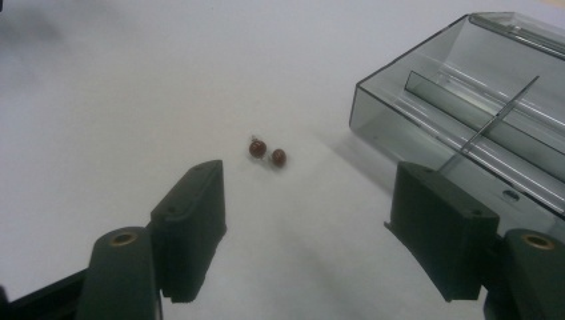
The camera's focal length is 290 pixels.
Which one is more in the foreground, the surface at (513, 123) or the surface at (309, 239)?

the surface at (309, 239)

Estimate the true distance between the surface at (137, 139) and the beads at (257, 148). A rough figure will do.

~9 centimeters

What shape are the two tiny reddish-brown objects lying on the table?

Round

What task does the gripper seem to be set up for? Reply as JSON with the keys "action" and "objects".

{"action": "pick up", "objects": "small brown beads"}

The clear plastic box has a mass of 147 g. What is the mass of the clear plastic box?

147 g

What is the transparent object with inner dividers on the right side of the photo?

A clear plastic compartment box

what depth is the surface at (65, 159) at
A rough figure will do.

~19 centimeters

